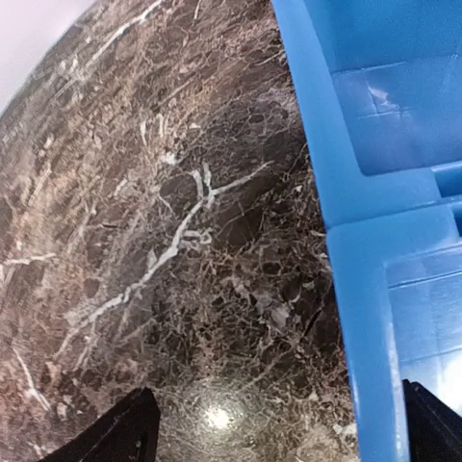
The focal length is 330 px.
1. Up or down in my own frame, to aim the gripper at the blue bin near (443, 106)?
up
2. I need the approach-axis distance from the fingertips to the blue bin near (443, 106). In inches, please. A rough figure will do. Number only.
6
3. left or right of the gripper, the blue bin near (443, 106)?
right
